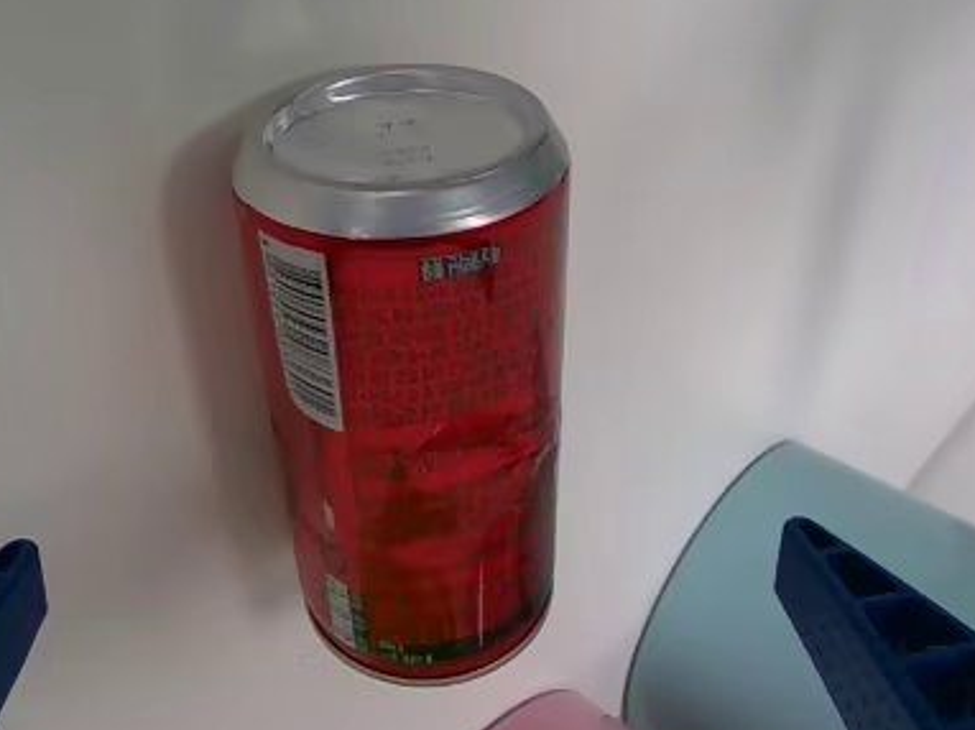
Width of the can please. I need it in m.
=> Approx. 0.049 m.
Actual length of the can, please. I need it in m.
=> Approx. 0.110 m.
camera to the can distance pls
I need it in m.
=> Approx. 0.137 m.
